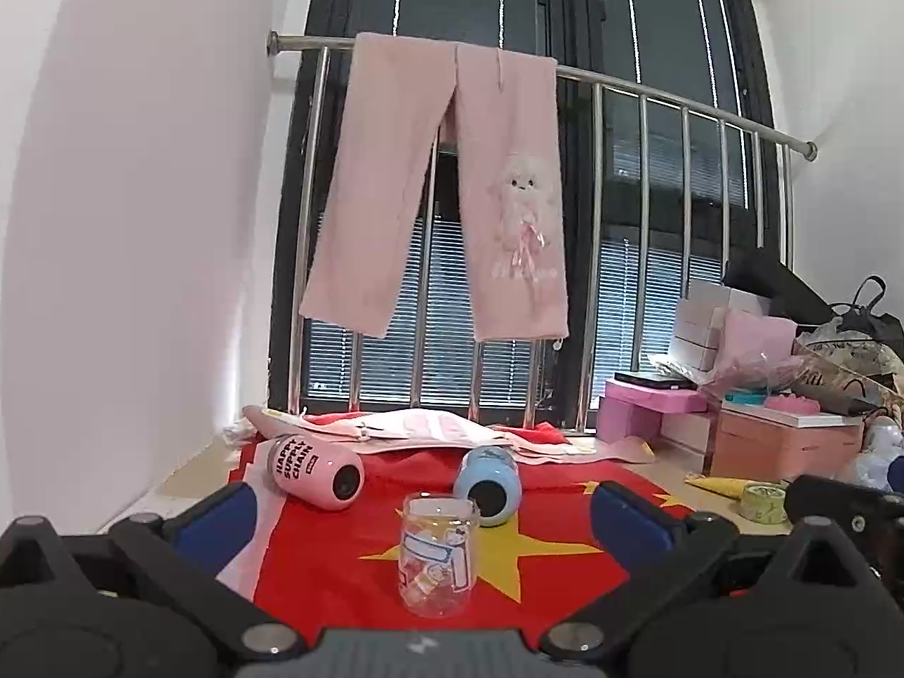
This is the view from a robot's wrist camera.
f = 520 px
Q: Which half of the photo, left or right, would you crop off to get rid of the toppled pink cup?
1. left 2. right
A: 1.
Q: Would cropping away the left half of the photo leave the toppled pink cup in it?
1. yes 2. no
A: 2.
